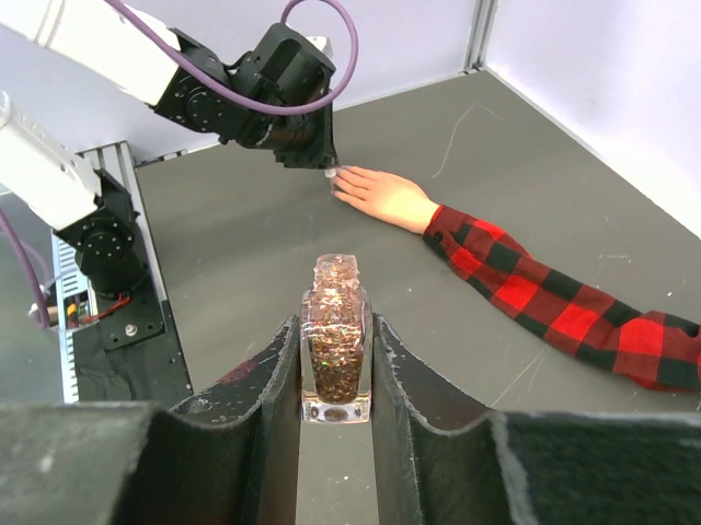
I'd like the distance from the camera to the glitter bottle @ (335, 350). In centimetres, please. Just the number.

11.9

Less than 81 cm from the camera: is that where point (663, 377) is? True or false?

true

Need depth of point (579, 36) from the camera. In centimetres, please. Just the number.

70.3

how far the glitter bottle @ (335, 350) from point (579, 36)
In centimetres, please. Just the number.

80.7

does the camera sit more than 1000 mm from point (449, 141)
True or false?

false

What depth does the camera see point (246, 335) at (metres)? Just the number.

0.517

